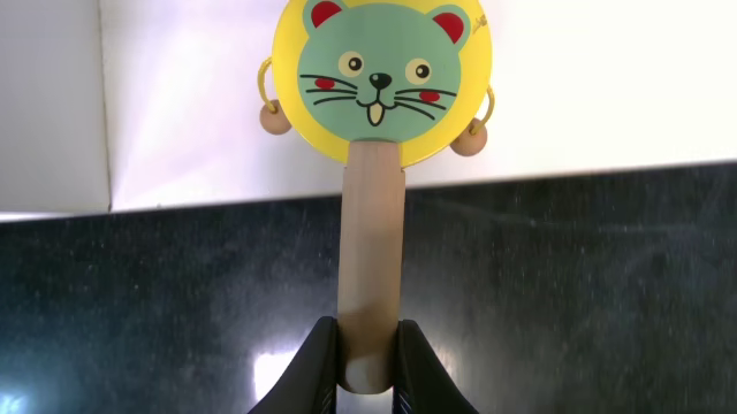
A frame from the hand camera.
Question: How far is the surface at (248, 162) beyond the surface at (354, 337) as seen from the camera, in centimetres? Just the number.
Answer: 7.6

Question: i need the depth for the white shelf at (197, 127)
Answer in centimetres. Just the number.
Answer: 16.0

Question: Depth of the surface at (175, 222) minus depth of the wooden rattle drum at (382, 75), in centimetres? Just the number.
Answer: 16.3

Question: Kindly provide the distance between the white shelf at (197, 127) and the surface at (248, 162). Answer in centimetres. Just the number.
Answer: 2.6

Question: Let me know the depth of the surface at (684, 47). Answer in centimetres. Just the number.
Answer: 17.7

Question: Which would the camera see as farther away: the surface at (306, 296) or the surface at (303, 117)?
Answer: surface at (306, 296)

